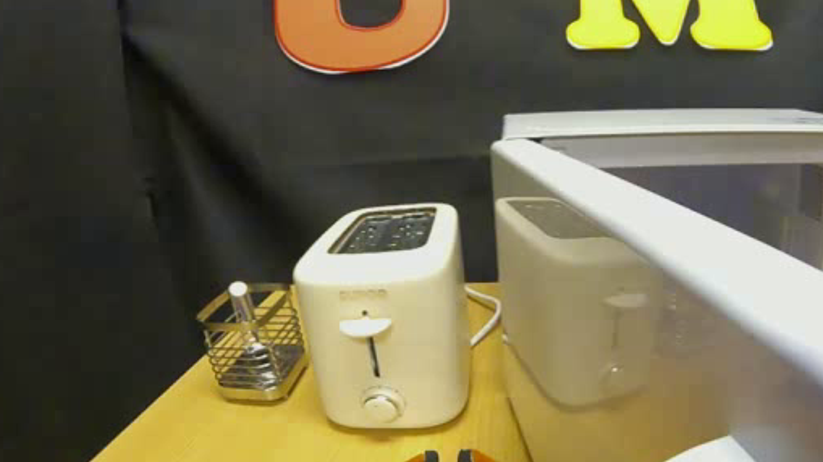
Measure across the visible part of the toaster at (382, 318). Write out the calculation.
Physical span ≈ 12.6 cm
Endpoints: (303, 326), (464, 311)
Apparent span = √((464 - 303)² + (326 - 311)²) = 162 px
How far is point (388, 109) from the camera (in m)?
0.74
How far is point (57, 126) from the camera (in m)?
0.55
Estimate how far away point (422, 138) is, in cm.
75.7
